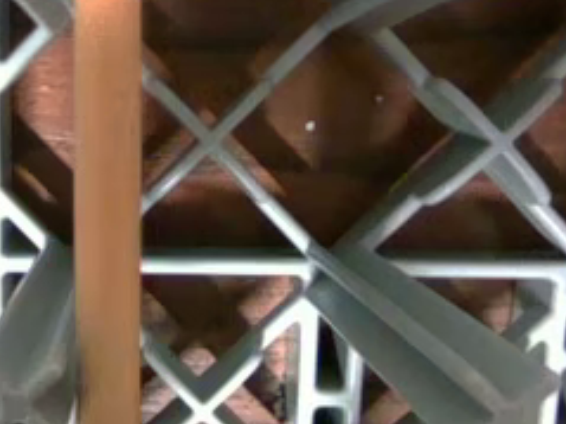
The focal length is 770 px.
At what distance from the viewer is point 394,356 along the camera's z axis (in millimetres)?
109

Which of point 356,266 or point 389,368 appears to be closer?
point 389,368

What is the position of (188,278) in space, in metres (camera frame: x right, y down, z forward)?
(-0.021, 0.015, 0.169)

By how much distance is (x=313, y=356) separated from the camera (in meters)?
0.16

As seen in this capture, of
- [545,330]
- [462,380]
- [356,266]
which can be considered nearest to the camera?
[462,380]

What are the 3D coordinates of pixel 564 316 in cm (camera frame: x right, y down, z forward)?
(5.4, 2.1, 16.7)

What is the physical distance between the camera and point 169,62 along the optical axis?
0.17 metres

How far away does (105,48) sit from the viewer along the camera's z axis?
0.242ft

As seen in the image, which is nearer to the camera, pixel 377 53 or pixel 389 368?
pixel 389 368

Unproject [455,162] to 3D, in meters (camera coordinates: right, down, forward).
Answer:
(0.031, -0.009, 0.158)

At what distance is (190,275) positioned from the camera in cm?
16.9

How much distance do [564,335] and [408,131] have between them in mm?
52

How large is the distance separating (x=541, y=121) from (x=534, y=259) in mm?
31

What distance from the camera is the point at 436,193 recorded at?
15.4 cm

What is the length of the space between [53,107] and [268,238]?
0.178ft

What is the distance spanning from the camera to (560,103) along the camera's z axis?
18.0cm

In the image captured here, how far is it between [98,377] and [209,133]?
71mm

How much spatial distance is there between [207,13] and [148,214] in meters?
0.04

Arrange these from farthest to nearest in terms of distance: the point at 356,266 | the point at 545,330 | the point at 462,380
the point at 545,330, the point at 356,266, the point at 462,380

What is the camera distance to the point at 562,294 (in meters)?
0.17

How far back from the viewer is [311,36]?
154 millimetres

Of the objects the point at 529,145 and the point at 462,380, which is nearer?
the point at 462,380

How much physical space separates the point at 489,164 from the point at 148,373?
0.08 meters
